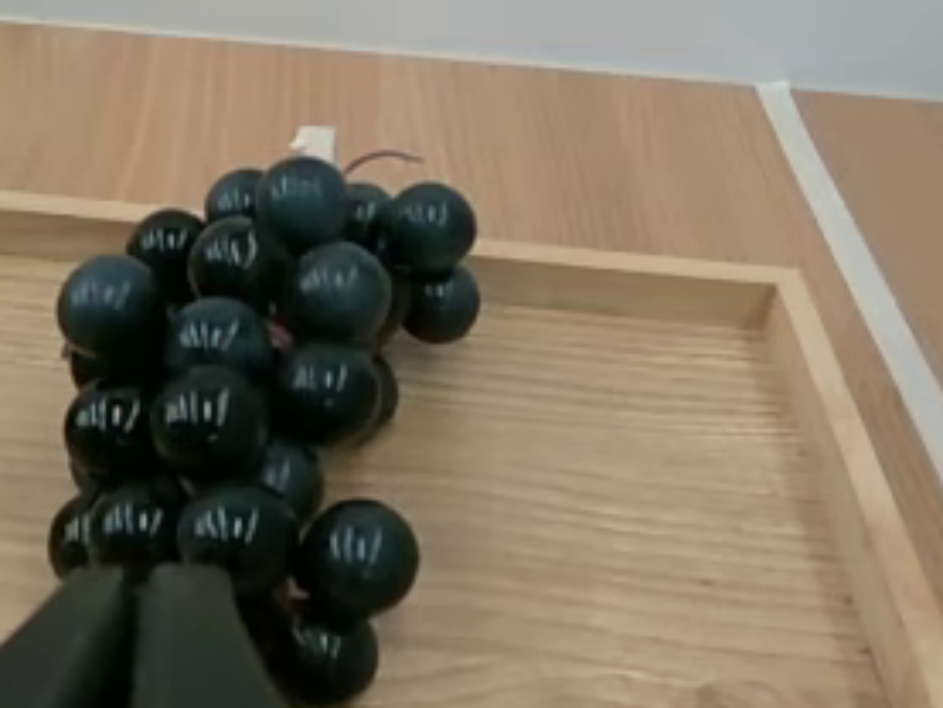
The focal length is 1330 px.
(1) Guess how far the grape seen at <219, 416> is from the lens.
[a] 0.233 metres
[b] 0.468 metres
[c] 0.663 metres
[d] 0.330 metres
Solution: a
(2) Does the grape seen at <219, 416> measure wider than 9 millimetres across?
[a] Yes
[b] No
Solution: a
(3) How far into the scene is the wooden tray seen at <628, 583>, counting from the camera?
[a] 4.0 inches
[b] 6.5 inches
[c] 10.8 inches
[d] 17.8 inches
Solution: c
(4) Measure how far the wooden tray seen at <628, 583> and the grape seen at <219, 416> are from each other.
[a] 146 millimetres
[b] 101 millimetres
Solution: b
